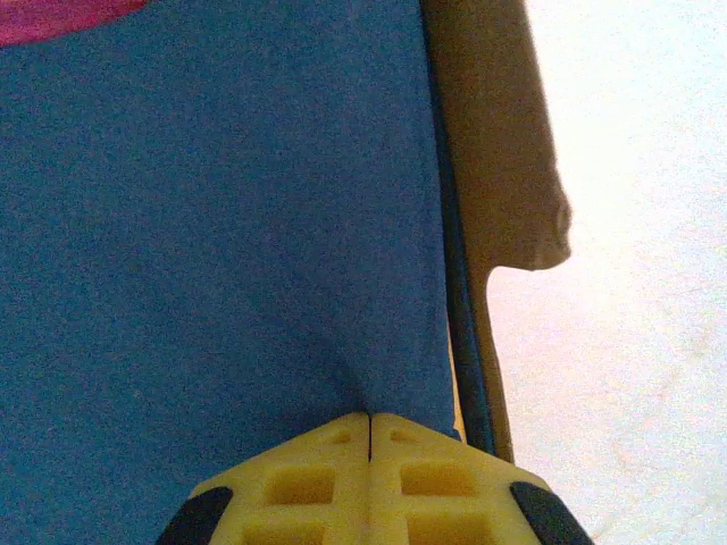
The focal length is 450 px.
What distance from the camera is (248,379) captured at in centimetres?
11.4

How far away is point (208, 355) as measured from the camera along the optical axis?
0.113 meters

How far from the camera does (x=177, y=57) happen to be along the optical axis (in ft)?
0.331

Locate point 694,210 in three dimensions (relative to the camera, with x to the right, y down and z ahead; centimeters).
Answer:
(9.5, -1.8, 12.8)

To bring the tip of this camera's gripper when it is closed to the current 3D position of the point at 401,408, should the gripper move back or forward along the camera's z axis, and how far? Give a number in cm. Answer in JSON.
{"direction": "forward", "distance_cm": 2.3}

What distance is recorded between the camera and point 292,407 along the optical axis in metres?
0.115

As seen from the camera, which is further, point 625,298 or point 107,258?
point 625,298

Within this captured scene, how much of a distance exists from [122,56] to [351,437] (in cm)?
9.5

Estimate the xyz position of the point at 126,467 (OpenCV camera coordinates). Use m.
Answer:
(-0.062, 0.051, 0.116)

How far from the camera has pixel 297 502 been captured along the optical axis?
7.2 cm

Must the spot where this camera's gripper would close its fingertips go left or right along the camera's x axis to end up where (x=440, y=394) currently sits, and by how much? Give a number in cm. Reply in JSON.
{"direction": "right", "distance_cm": 1.9}

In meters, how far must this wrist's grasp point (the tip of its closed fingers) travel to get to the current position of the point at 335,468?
0.025

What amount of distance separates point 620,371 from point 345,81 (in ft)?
0.371

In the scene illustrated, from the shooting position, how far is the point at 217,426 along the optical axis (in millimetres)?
115

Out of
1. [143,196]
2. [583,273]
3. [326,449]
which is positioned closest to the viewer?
[326,449]

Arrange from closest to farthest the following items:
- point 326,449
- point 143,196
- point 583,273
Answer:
point 326,449 → point 143,196 → point 583,273

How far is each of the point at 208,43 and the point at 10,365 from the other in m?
0.091

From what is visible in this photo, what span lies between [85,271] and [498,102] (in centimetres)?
11.1

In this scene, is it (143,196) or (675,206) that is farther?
(675,206)

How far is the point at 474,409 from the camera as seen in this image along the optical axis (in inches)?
4.90

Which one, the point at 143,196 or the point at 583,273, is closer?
the point at 143,196

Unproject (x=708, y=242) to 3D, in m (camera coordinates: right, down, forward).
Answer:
(0.101, -0.009, 0.129)

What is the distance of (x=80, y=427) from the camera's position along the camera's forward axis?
113mm

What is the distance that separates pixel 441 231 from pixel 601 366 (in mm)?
64

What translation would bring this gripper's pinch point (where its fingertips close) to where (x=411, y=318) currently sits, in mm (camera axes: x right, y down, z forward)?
(11, -23, 24)

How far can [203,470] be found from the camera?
116mm
